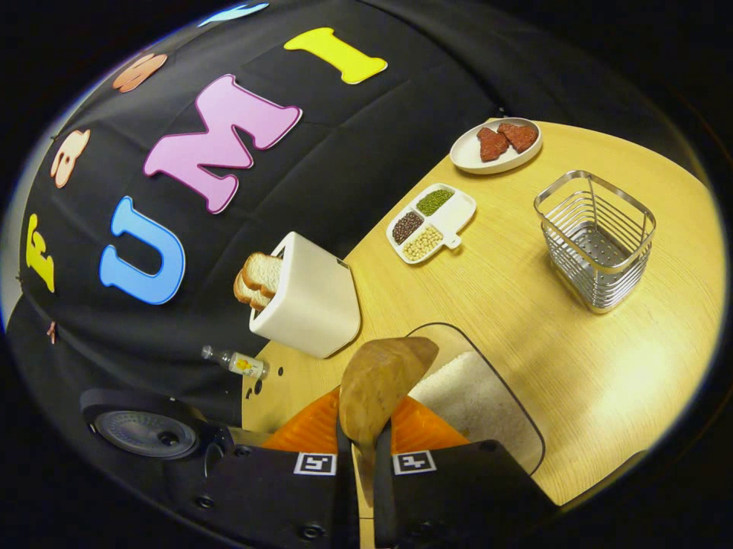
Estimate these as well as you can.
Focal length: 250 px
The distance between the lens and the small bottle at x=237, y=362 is 50.9 cm.
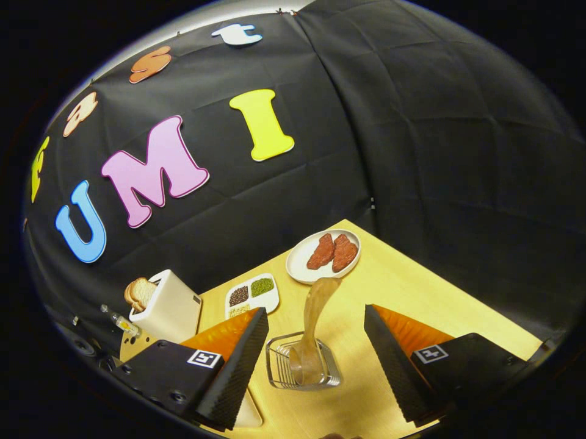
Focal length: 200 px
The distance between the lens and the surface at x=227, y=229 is 66.6 cm.
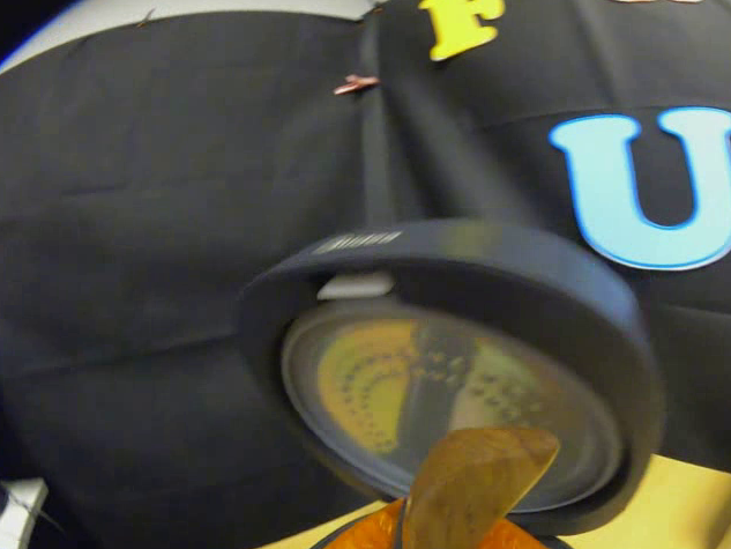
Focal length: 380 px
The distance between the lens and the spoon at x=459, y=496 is 8.0 cm.
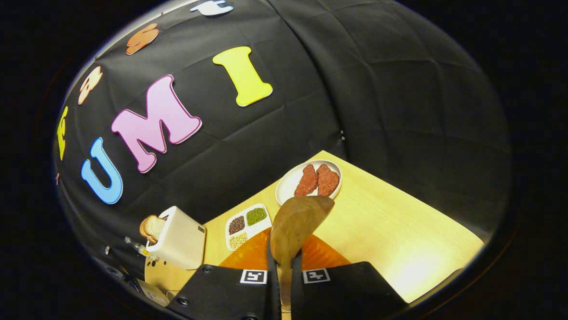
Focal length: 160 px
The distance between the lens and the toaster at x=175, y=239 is 30.8 cm.
